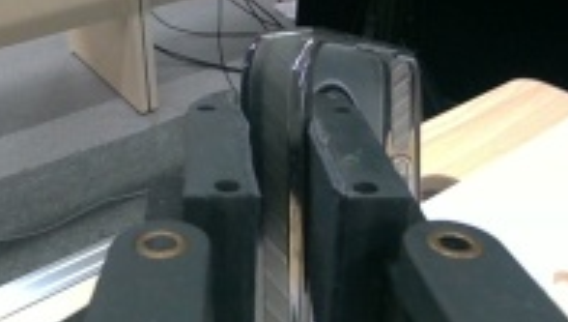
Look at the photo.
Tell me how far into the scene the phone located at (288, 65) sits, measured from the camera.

I'd estimate 101 mm.

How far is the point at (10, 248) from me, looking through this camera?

Estimated at 1408 mm.

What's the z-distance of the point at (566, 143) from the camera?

Its depth is about 596 mm.

